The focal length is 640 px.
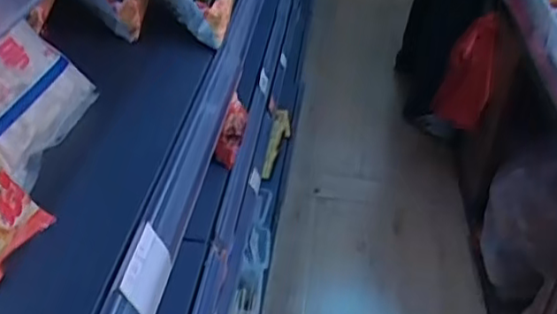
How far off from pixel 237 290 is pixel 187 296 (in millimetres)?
616

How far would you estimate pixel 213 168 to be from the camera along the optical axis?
3.481 ft

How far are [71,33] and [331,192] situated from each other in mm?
1581

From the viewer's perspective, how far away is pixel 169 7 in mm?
750

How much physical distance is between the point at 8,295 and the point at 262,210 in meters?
1.442

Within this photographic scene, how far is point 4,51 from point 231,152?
2.062 ft

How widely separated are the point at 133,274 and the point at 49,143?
17.1cm

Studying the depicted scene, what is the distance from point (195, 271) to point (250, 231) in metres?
0.747

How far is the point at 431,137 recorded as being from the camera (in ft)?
7.847

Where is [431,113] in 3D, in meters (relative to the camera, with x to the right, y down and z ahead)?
(0.571, -0.162, 2.441)

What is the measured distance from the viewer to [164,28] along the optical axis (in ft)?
2.478

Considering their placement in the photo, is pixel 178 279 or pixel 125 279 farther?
pixel 178 279

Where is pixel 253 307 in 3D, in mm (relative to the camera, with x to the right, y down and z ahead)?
(-64, 380, 1626)

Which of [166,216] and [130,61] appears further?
[130,61]

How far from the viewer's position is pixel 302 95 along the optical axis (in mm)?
2683

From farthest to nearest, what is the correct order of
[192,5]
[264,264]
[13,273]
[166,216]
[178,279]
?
[264,264] > [178,279] > [192,5] > [166,216] > [13,273]

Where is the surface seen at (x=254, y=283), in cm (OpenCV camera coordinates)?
(-6.3, 32.7, 166.4)

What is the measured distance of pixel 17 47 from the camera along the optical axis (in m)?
0.541

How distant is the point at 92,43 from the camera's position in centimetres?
75.9

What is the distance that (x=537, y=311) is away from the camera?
5.492 ft

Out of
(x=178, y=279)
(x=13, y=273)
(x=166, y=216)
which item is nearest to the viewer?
(x=13, y=273)

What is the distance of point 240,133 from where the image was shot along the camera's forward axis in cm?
112.0

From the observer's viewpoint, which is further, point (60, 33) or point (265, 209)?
point (265, 209)
